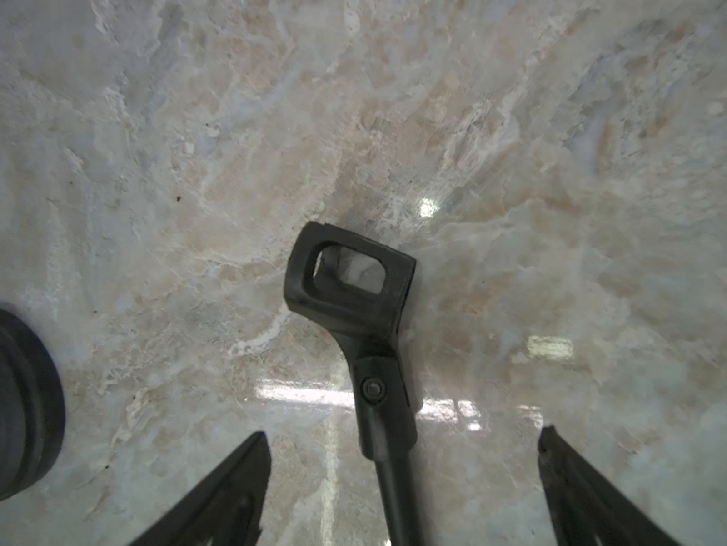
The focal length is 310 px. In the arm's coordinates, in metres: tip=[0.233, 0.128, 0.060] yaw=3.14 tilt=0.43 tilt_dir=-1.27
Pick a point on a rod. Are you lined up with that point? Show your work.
Rod: pixel (387, 392)
Spot straight below the gripper: (426, 377)
Offset right in the image ≈ -0.014 m
Offset up in the image ≈ 0.003 m
Image right, in the arm's axes = (cos(yaw), sin(yaw)) = (cos(3.14), sin(3.14)) = (-1.000, 0.002)
Image up, in the arm's axes = (-sin(yaw), cos(yaw)) = (-0.002, -1.000)
Move = offset right × image right + offset up × image up = -0.014 × (-1.000, 0.002) + 0.003 × (-0.002, -1.000) = (0.014, -0.003) m
Target = tip + move = (0.233, 0.128) + (0.014, -0.003) = (0.247, 0.125) m
Distance to move = √(0.014² + (-0.003)²) = 0.014 m
Lined up (within 0.02 m)? 0.014 < 0.02, so yes
